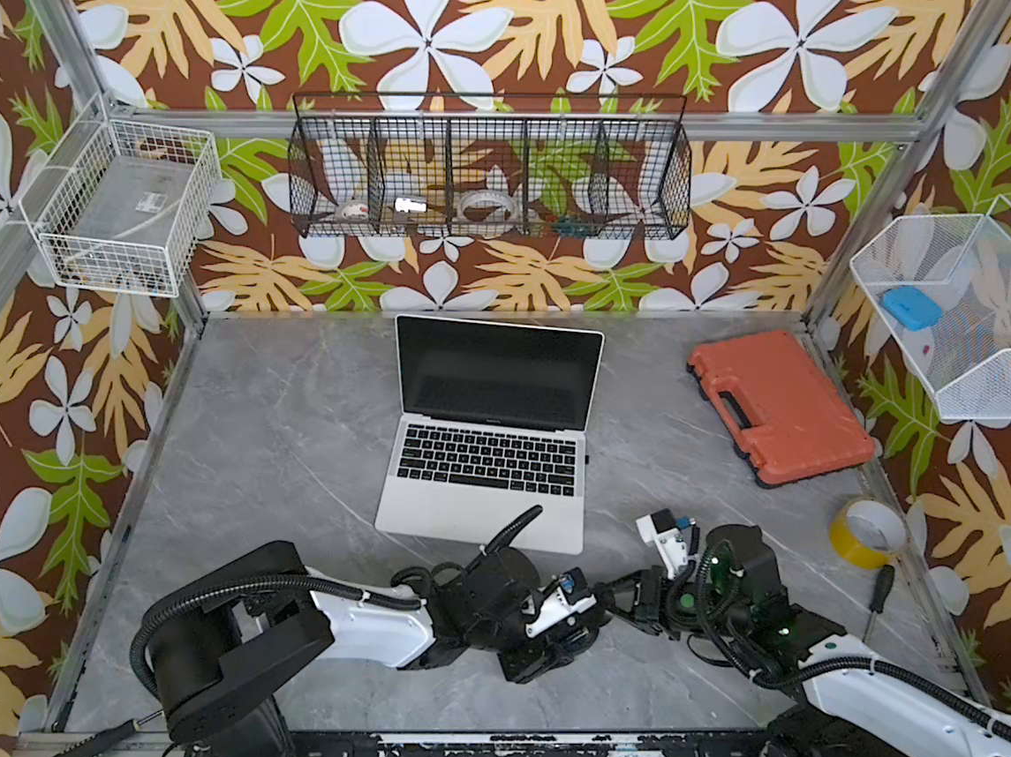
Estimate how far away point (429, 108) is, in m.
0.937
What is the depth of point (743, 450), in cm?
100.5
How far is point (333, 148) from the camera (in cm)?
95.5
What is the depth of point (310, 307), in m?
1.262
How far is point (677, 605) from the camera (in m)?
0.723
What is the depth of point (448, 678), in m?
0.828
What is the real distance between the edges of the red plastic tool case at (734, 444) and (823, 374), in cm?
21.7
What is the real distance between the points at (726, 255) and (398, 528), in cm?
74.5
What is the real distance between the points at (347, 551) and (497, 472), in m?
0.254
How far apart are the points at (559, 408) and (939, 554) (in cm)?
58.8
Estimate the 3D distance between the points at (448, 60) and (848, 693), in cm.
86.2
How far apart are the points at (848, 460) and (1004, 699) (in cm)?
34.2
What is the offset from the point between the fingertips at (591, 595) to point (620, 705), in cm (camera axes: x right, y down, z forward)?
3.6, 13.7, -0.3
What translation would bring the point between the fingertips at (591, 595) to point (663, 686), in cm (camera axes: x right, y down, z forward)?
9.4, 12.0, 1.0
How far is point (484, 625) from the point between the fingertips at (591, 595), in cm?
18.4
